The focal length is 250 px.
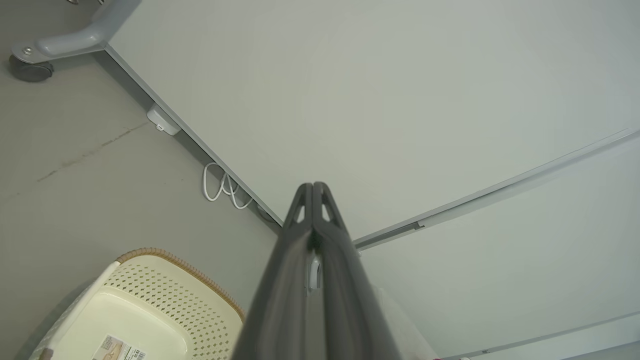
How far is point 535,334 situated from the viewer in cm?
124.3

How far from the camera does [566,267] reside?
948mm

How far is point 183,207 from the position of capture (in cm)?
65.5

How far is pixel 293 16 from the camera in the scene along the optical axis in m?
0.542

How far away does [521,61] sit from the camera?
0.576 metres

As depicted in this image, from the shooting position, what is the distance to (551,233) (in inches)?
33.76

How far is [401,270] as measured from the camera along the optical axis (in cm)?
101.8

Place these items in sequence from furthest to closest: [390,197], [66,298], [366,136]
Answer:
[390,197] → [366,136] → [66,298]

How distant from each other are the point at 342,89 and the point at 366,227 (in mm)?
507

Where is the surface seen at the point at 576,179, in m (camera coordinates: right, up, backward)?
(0.811, -0.022, -0.736)

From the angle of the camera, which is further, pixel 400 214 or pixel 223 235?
pixel 400 214

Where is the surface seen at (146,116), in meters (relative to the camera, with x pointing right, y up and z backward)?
(-0.494, 0.162, -0.683)

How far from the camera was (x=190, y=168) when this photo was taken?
736mm

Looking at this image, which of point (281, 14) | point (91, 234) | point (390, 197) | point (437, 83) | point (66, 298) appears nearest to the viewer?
point (66, 298)

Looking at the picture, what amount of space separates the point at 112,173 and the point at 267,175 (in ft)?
1.278

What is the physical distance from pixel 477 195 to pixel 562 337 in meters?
1.131

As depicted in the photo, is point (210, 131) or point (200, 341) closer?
point (200, 341)

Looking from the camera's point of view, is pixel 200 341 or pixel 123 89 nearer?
pixel 200 341

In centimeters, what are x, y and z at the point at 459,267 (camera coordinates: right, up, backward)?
(57.1, -38.9, -98.6)

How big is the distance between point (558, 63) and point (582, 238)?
0.710m

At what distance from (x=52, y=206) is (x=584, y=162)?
1318 mm

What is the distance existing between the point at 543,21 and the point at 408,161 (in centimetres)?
44.7

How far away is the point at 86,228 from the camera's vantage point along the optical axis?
0.444 m
